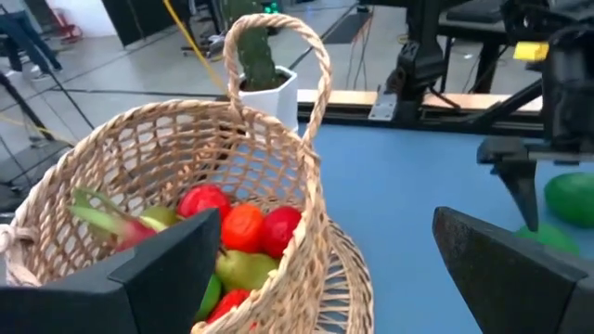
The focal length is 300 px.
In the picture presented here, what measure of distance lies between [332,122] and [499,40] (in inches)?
26.99

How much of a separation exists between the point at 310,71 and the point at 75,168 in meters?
3.182

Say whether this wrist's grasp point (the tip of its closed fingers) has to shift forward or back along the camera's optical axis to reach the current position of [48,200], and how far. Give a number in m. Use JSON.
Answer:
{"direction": "forward", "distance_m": 0.159}

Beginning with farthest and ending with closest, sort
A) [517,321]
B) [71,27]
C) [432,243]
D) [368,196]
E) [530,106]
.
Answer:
[71,27], [530,106], [368,196], [432,243], [517,321]

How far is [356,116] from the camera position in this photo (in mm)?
689

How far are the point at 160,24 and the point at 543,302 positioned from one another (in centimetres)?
571.9

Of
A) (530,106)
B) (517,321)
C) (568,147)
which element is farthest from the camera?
(530,106)

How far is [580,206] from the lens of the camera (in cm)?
37.7

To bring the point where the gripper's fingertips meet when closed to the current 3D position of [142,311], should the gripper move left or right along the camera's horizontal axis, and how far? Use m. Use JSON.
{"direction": "left", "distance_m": 0.043}

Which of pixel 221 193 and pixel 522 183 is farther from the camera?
pixel 221 193

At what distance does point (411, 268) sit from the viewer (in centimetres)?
39.0

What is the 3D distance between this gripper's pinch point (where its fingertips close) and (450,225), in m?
0.041

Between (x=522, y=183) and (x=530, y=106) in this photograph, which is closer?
(x=522, y=183)

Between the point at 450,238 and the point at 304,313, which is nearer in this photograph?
the point at 450,238

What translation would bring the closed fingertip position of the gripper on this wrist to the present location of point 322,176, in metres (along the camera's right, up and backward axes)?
(0.033, 0.006, -0.454)

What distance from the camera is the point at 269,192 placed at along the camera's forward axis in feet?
1.513

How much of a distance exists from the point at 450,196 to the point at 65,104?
415.7cm

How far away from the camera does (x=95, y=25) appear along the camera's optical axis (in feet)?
15.622

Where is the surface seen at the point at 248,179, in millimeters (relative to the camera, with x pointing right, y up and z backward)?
(-79, -15, -463)

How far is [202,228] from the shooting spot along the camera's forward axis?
9.0cm

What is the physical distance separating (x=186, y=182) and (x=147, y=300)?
400 millimetres

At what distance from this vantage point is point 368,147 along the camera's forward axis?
61.7cm

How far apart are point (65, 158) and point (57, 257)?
9.3 centimetres

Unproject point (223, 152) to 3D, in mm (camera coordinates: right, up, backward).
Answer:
(-107, 24, -420)

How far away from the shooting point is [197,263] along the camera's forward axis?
0.286 ft

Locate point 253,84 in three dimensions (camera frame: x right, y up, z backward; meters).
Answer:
(-0.094, 0.174, -0.616)

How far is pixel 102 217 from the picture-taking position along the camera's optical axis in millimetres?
302
